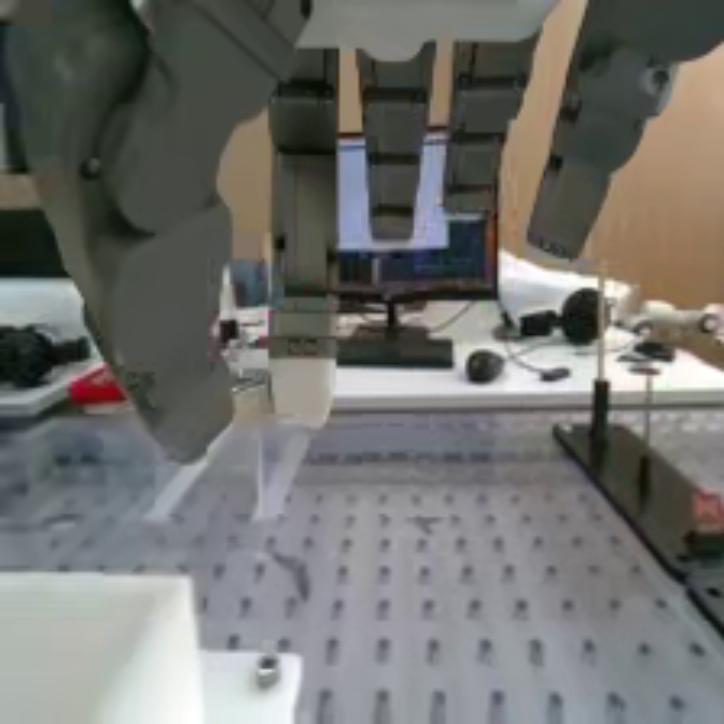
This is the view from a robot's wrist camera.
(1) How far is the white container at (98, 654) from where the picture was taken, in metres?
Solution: Somewhere near 0.129 m.
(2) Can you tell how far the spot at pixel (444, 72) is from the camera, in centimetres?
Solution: Its depth is about 262.7 cm.
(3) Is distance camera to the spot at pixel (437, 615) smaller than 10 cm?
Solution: no
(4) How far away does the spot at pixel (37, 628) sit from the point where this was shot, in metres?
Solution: 0.140 m or so.
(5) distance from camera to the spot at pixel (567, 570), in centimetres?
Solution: It's 25.7 cm away.
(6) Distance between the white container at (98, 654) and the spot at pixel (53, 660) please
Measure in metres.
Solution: Best guess: 0.012 m.
